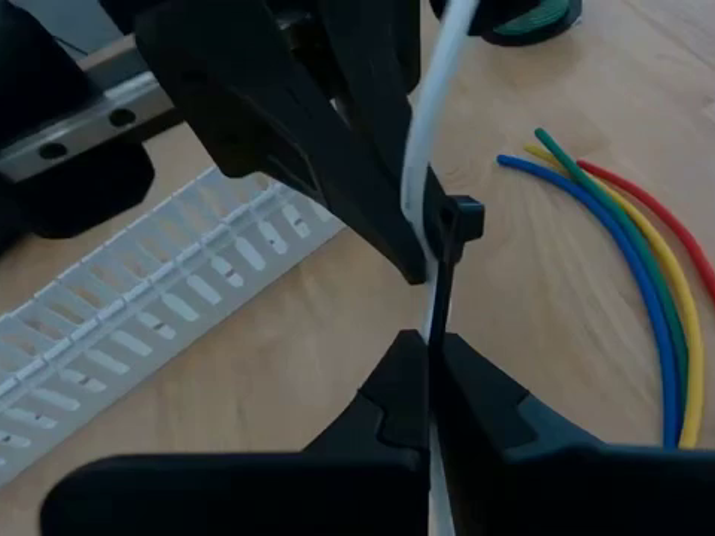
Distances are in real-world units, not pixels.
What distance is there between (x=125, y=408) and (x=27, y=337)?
0.214 feet

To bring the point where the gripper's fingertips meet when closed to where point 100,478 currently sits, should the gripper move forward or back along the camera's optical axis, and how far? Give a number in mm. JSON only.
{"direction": "back", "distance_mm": 73}

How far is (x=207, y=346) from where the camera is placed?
0.835 ft

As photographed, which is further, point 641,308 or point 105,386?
point 105,386

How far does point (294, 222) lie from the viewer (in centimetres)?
24.6

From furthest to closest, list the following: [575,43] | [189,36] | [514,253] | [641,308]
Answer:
[575,43] → [514,253] → [641,308] → [189,36]

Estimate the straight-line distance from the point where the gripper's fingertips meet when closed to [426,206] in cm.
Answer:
3.4

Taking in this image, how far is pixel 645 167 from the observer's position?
0.22 m

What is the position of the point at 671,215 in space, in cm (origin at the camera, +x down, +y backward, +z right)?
(-2.3, -19.8, 13.5)

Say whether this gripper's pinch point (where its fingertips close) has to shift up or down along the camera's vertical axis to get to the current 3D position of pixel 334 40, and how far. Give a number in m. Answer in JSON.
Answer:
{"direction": "up", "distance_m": 0.072}

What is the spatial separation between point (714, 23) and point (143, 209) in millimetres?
372

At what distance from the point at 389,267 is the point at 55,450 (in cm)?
19.6

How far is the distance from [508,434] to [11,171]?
5.25 inches

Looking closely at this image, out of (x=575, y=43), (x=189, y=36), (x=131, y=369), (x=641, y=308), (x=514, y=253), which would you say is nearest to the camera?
(x=189, y=36)

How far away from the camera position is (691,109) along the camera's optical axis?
0.756 ft

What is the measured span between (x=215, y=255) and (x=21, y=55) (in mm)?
130

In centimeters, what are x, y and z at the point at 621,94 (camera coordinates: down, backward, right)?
(-9.4, -25.2, 14.4)

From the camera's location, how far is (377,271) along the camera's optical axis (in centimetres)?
24.3

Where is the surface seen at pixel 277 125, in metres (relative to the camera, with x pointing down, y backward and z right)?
(-0.034, -0.114, -0.019)

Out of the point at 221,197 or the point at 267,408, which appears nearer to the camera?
the point at 267,408

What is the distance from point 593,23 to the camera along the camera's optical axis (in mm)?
295

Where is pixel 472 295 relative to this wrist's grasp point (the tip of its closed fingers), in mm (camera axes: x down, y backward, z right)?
(-6, -107, 37)

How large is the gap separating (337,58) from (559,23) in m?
0.26

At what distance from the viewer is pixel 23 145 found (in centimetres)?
12.4

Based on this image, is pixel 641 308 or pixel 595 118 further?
pixel 595 118

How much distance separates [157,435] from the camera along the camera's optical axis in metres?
0.23

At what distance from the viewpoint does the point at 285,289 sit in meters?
0.26
